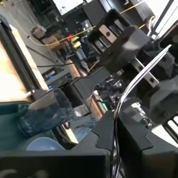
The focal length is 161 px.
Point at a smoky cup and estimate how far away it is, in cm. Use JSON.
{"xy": [46, 116], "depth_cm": 36.1}
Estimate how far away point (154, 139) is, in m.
0.066
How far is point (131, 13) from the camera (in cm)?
395.0
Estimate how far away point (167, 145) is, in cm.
6.1
